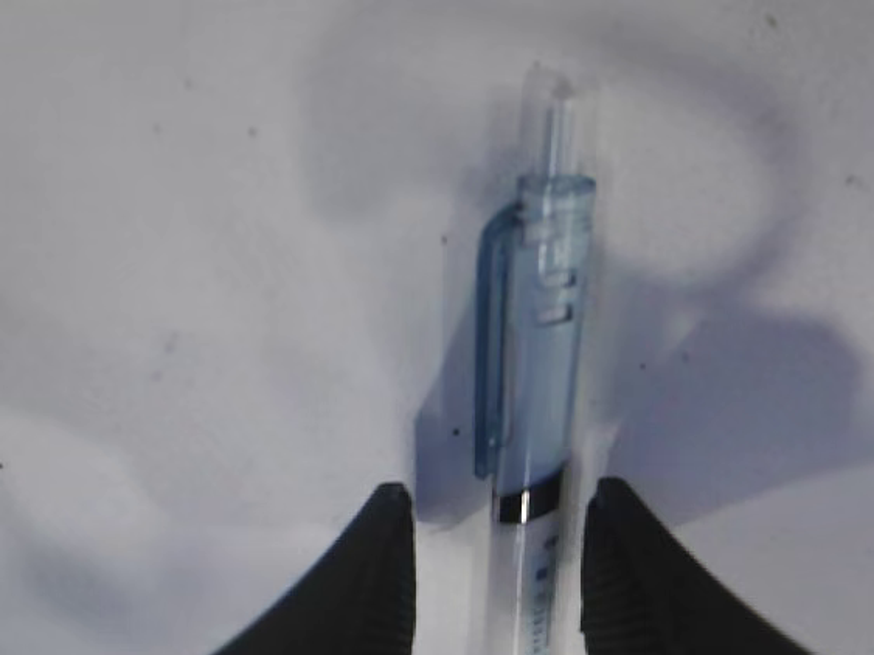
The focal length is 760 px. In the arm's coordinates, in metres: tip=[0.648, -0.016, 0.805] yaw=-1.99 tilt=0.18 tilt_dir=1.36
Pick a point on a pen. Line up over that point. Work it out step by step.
Pen: pixel (536, 241)
Going straight down, the gripper lands at: (492, 502)
Offset right in the image ≈ 0.005 m
Offset up in the image ≈ 0.043 m
Image right, in the arm's axes = (cos(yaw), sin(yaw)) = (cos(-1.99), sin(-1.99)) = (-0.407, -0.913)
Image up, in the arm's axes = (-sin(yaw), cos(yaw)) = (0.913, -0.407)
Move = offset right × image right + offset up × image up = 0.005 × (-0.407, -0.913) + 0.043 × (0.913, -0.407) = (0.037, -0.022) m
Goal = tip + move = (0.648, -0.016) + (0.037, -0.022) = (0.685, -0.038) m
Distance to move = √(0.037² + (-0.022)²) = 0.043 m
Lined up already (within 0.02 m)? 0.043 ≥ 0.02, so no
